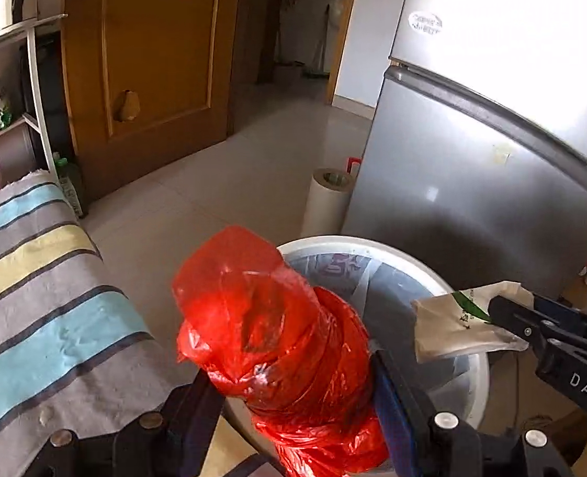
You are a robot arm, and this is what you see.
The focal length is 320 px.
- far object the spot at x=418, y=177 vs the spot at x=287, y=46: The spot at x=287, y=46.
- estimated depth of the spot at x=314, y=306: 9.2 cm.
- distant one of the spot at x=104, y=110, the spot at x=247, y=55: The spot at x=247, y=55.
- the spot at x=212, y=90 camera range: 132.7 cm.
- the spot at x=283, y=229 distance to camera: 111.2 cm.
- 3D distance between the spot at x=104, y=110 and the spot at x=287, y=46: 237.3 cm.
